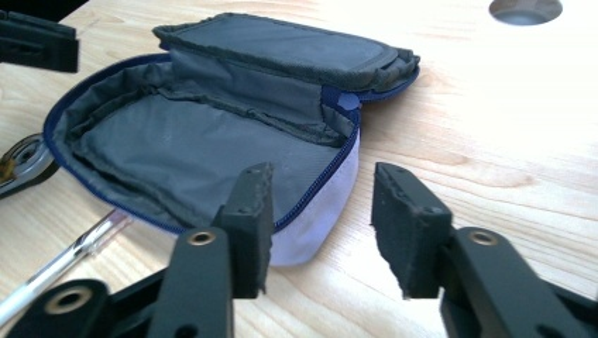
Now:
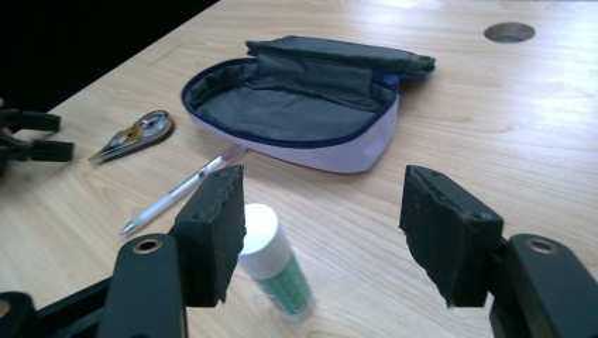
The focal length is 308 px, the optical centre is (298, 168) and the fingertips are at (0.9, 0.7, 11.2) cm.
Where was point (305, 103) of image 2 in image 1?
[233, 127]
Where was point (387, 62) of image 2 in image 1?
[341, 77]
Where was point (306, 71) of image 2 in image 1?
[234, 78]
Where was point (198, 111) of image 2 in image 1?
[80, 142]
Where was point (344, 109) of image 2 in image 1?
[286, 140]
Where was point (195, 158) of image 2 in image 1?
[82, 212]
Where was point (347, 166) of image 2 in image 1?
[280, 260]
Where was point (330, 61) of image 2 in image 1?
[262, 67]
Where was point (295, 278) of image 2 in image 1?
out of view
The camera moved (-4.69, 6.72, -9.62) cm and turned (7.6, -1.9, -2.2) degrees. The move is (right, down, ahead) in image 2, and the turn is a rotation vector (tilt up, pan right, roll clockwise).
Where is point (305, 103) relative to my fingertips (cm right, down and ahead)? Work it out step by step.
Match in image 1: (233, 127)
Lens distortion: small
Without the rotation = (233, 127) rotated by (-7.6, 1.9, 2.2) degrees = (245, 166)
Shift in y = 166 − 103 = 63 px
Pixels from centre = 166 − 168 = -2 px
Depth = (focal length × move down − pixels from centre × move ahead) / shift = (308 × 6.72 − (-2) × (-9.62)) / 63 = (2069.76 − 19.24) / 63 = 2050.52 / 63 = 32.5 cm
Right of the camera = (x − centre x) × depth / focal length = (305 − 298) × 32.5 / 308 = 0.7 cm
Down from the camera = (y − centre y) × depth / focal length = (103 − 168) × 32.5 / 308 = -6.9 cm
From the fingertips = (right, down, depth) − fingertips = (0.7, -6.9, 32.5) − (0.9, 0.7, 11.2) = (-0.2, -7.6, 21.3) cm
Between the fingers? no
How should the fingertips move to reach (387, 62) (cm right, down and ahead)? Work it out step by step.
Match in image 1: (341, 77)
Lens distortion: small
Without the rotation = (341, 77) rotated by (-7.6, 1.9, 2.2) degrees = (353, 121)
Shift in y = 121 − 62 = 59 px
Pixels from centre = 121 − 168 = -47 px
Depth = (focal length × move down − pixels from centre × move ahead) / shift = (308 × 6.72 − (-47) × (-9.62)) / 59 = (2069.76 − 452.14) / 59 = 1617.62 / 59 = 27.4 cm
Right of the camera = (x − centre x) × depth / focal length = (387 − 298) × 27.4 / 308 = 7.9 cm
Down from the camera = (y − centre y) × depth / focal length = (62 − 168) × 27.4 / 308 = -9.4 cm
From the fingertips = (right, down, depth) − fingertips = (7.9, -9.4, 27.4) − (0.9, 0.7, 11.2) = (7.0, -10.1, 16.2) cm
Between the fingers? no
